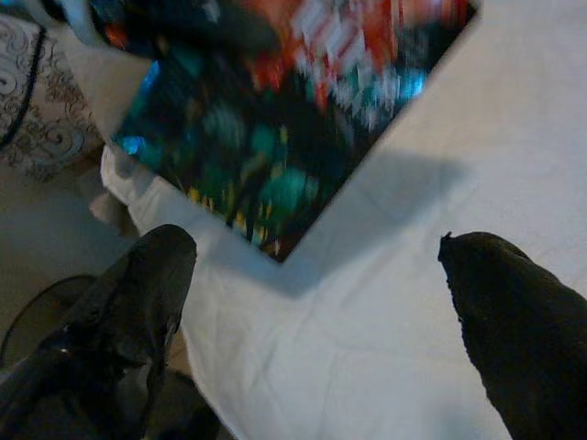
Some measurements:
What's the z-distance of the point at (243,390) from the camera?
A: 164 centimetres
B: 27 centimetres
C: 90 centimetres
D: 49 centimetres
B
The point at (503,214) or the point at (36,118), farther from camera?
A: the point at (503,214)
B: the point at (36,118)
B
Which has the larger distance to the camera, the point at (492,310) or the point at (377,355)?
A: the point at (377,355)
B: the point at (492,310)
A
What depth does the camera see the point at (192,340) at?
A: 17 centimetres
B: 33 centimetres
B
